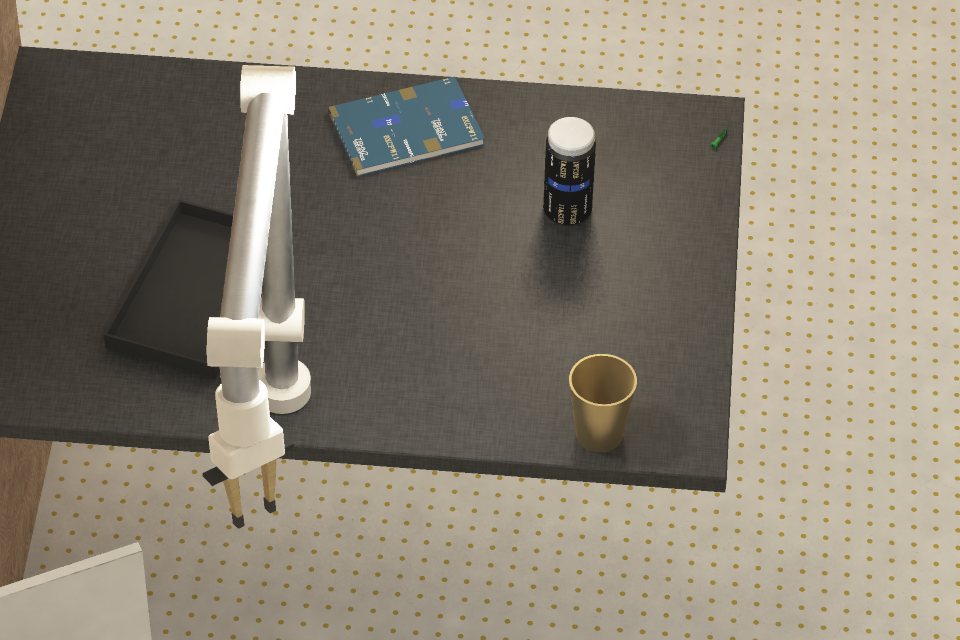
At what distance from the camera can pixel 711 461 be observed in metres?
4.20

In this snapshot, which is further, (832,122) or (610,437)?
(832,122)

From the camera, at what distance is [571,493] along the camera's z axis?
512.4 cm

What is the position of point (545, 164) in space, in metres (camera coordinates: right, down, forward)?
(0.086, -0.205, 4.400)

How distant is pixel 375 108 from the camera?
457.5 cm

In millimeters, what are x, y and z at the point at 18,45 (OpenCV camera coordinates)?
(-643, -383, 4656)

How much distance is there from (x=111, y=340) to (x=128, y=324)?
0.156 feet

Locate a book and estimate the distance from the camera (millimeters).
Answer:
(406, 126), 4554 millimeters

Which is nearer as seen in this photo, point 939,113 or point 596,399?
point 596,399

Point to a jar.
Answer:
(569, 171)

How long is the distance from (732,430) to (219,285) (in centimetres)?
113.3

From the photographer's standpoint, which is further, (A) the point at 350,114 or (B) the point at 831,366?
(B) the point at 831,366

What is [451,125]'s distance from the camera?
4556 millimetres

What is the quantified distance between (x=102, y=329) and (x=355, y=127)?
477mm

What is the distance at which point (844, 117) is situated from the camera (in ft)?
18.55

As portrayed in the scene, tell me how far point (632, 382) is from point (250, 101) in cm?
65.2

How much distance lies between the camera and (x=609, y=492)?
5127 millimetres

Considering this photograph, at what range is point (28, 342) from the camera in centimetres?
431.1

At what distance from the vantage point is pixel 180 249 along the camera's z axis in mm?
4415
